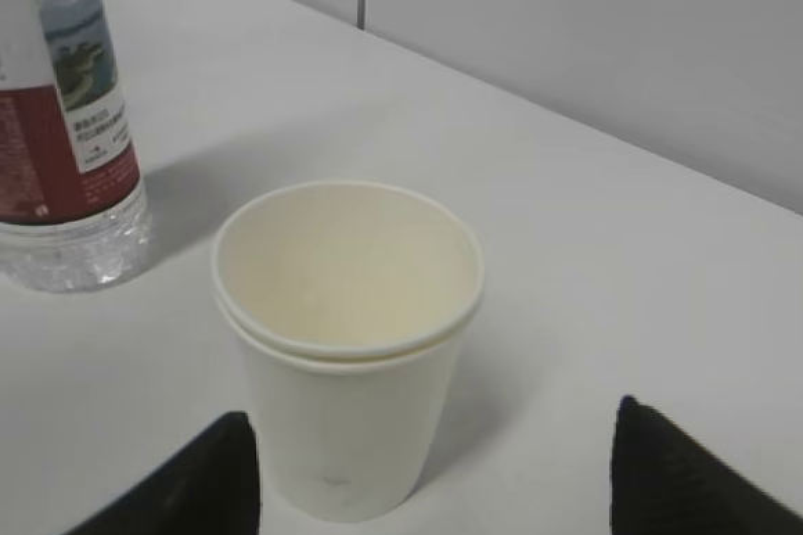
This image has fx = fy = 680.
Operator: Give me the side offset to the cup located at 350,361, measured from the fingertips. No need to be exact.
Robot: Close to 0.02 m left.
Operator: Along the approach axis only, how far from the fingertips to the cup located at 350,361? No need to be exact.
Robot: 0.04 m or so.
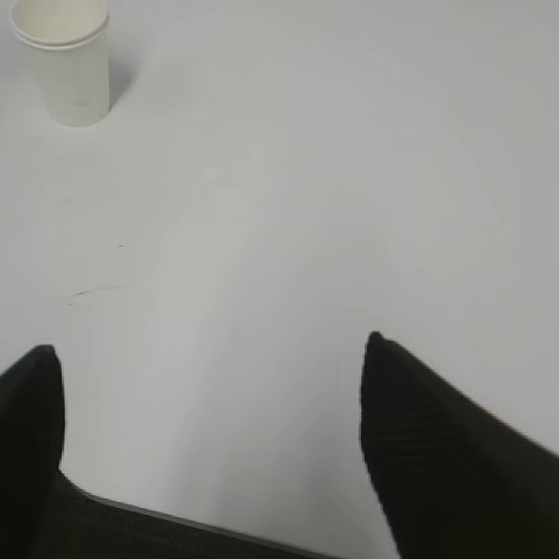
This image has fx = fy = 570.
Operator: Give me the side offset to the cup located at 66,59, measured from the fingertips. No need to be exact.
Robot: Close to 0.10 m left.
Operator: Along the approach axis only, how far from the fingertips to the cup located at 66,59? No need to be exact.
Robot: 0.35 m or so.
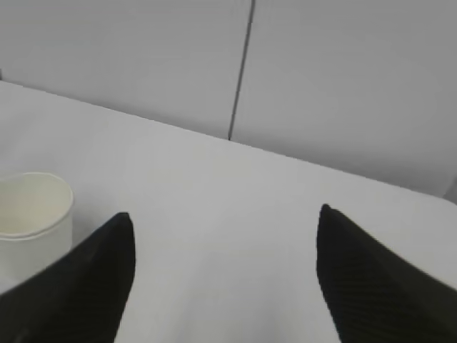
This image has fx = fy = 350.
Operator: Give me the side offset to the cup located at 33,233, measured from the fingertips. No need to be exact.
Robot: Close to 0.15 m left.
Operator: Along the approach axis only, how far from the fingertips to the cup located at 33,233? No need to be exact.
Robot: 0.13 m or so.
